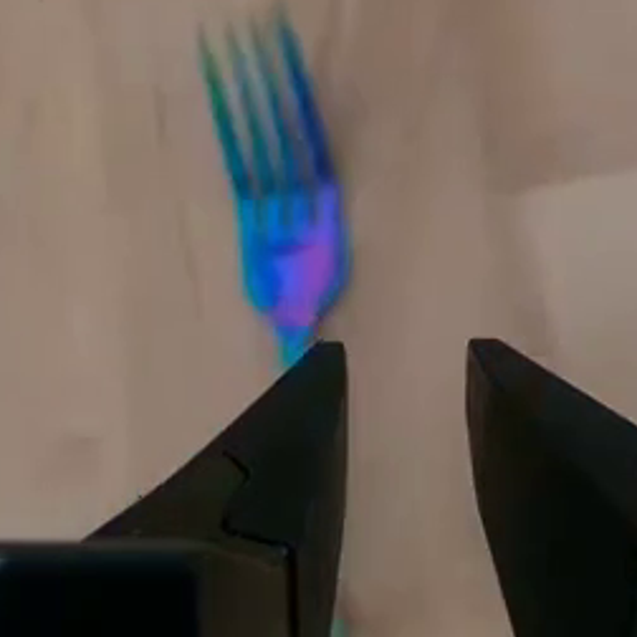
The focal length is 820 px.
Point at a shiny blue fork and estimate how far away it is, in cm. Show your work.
Position in the image: (284, 183)
Edge pixels: (235, 201), (334, 181)
Span in the image = √((334 − 235)² + (201 − 181)²) = 101 px
True span ≈ 2.4 cm
Depth = focal length × true span ÷ span in the image = 820 × 2.4 ÷ 101 = 19.5 cm
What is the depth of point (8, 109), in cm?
21.2
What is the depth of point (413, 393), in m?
0.167
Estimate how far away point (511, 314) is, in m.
0.164
